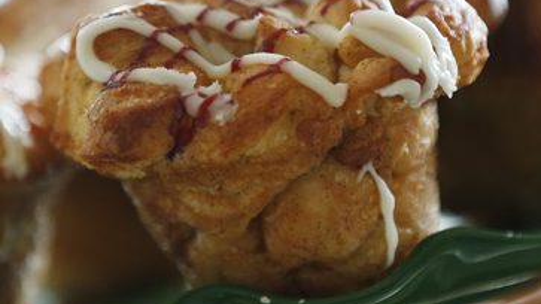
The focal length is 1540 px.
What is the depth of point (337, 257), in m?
0.315
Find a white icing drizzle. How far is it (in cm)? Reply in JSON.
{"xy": [222, 63], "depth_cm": 31.2}
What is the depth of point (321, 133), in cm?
30.1
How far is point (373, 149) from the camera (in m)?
0.311
